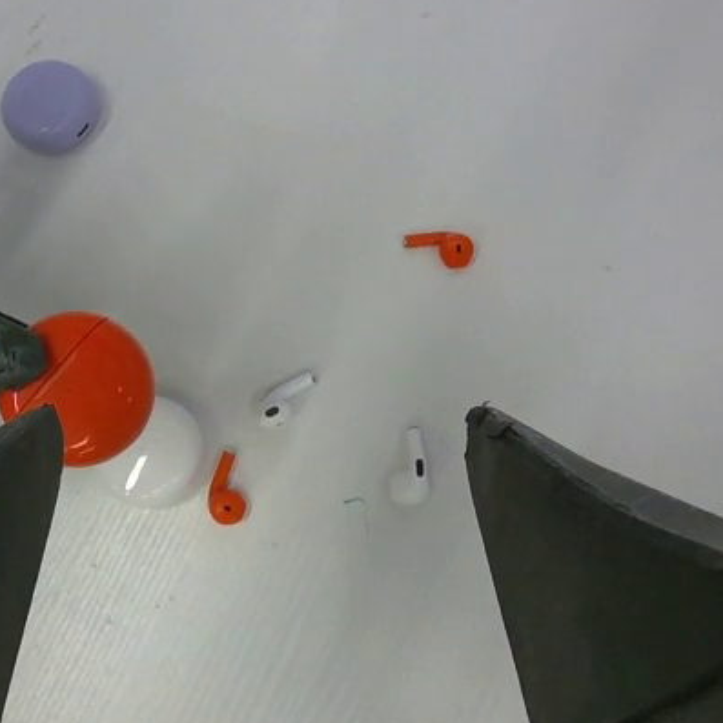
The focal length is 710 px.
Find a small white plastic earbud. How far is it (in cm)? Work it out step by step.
Location: (277, 410)
Edges: (264, 426), (304, 372)
Size in pixels = √((304 - 264)² + (426 - 372)²) = 67 px
Physical size ≈ 3.1 cm
Distance from the camera = focal length × physical size / size in pixels = 710 × 3.1 / 67 = 32.9 cm
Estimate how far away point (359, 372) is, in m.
0.324
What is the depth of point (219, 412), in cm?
32.8
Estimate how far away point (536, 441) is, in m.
0.120
